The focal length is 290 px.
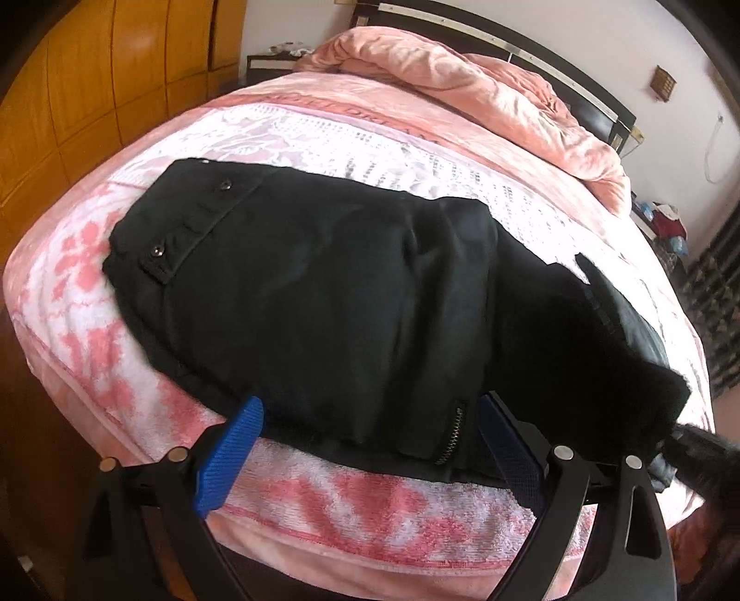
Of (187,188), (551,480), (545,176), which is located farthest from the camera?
(545,176)

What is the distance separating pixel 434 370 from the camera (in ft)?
0.581

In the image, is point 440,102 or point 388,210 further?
point 440,102

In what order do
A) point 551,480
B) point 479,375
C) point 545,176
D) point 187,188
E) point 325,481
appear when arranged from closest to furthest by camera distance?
point 551,480, point 325,481, point 479,375, point 187,188, point 545,176

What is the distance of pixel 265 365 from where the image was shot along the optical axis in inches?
6.33

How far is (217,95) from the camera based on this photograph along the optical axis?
140.6 centimetres

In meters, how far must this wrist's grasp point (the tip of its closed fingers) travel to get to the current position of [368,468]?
0.064

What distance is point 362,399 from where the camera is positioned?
0.164 metres

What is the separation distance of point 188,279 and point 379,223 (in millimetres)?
160

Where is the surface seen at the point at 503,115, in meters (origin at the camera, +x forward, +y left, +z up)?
(0.687, -0.441, 0.656)

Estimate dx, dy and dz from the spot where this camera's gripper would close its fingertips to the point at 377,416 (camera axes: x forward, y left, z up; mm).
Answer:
(33, -5, -27)

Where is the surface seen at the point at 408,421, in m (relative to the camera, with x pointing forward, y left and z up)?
(0.163, -0.023, -0.065)

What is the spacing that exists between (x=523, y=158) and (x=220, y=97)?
91.8 cm

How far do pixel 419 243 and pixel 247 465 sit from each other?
0.206 m

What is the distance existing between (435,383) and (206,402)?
0.485 ft

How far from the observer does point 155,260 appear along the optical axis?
0.182m

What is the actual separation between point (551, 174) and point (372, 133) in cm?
63.8

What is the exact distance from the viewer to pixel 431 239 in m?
0.227

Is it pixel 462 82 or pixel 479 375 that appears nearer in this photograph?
pixel 479 375

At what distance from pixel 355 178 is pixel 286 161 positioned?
0.327 feet

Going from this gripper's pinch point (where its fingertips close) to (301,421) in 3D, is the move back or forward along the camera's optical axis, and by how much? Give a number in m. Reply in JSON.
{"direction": "forward", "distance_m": 0.026}

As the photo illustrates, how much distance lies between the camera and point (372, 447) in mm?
159

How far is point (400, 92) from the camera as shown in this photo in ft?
2.545

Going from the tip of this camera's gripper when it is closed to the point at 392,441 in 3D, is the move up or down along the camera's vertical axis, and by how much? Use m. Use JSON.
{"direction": "down", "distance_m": 0.041}

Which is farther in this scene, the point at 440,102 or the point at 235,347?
the point at 440,102

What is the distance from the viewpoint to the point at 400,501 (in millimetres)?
148

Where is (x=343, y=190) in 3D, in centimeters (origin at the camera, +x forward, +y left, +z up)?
(25.0, 2.5, 11.7)
